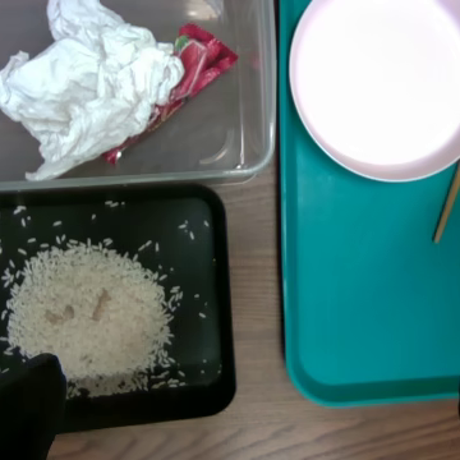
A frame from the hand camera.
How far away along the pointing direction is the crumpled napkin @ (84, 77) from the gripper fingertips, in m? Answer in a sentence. Moving straight along its axis, the tool tip reaches the level of the crumpled napkin @ (84, 77) after 0.250 metres.
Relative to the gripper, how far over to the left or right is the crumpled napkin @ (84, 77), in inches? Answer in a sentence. The arm's lateral step to align the jaws with the crumpled napkin @ (84, 77) is 5.2 inches to the left.
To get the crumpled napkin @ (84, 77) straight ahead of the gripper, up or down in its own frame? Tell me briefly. Go up.
